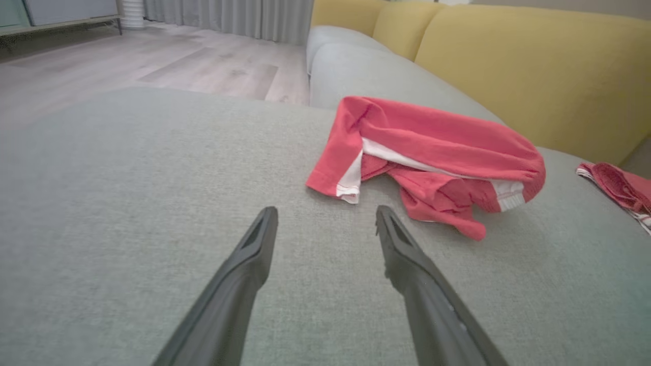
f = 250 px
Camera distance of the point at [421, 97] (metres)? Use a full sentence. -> Looking through the camera, the point at [421, 97] is about 0.698m away.
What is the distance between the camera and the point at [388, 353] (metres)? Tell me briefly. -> From the lens, the point at [388, 353] is about 0.151m away.
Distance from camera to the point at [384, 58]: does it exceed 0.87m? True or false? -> True.
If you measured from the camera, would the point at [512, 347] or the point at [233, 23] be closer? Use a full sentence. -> Between the point at [512, 347] and the point at [233, 23], the lens is nearest to the point at [512, 347].
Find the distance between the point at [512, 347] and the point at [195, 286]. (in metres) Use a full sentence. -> Measured in 3D, the distance from the point at [512, 347] to the point at [195, 286] is 0.219m.
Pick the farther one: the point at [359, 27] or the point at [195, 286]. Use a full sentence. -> Of the pair the point at [359, 27] and the point at [195, 286], the one farther out is the point at [359, 27].
